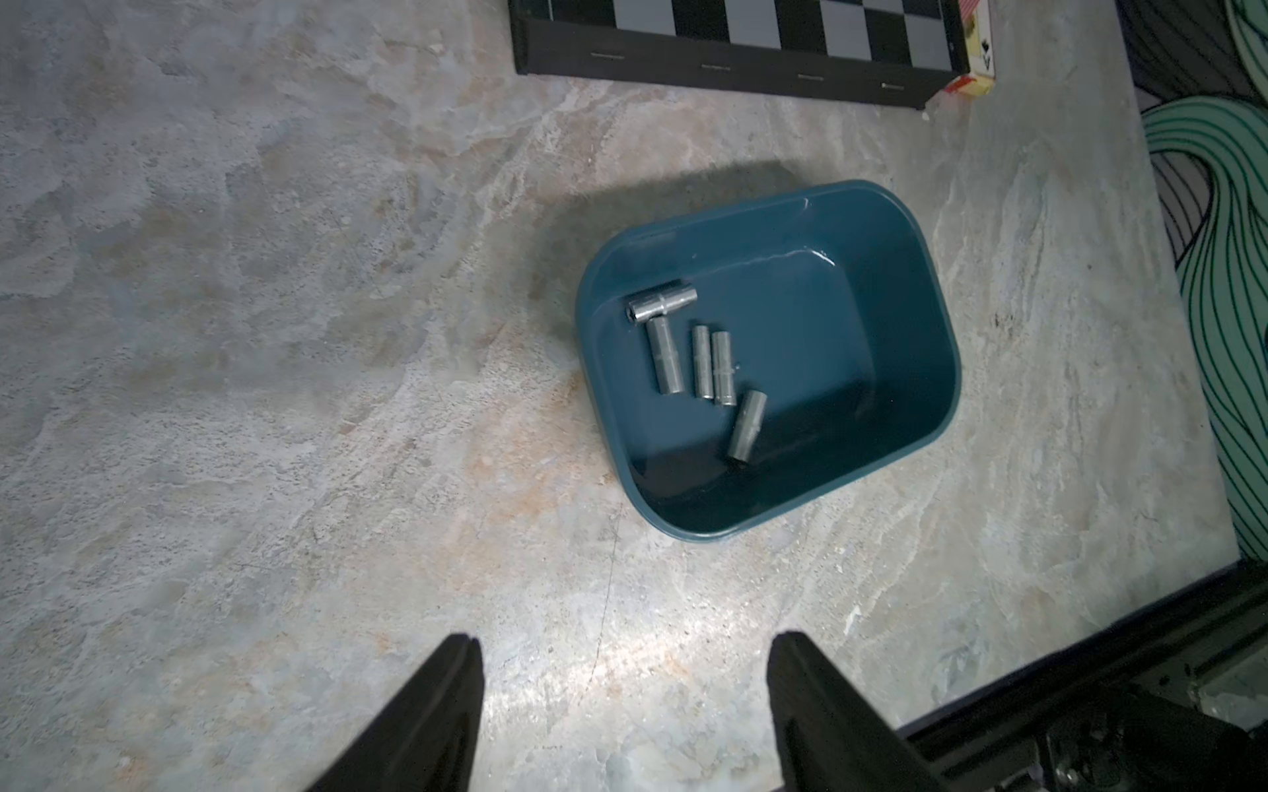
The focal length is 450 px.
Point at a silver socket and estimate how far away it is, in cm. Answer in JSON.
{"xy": [746, 430], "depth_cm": 30.3}
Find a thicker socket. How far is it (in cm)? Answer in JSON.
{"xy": [724, 367], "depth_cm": 30.4}
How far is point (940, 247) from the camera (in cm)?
38.7
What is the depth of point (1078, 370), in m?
0.418
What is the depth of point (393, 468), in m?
0.254
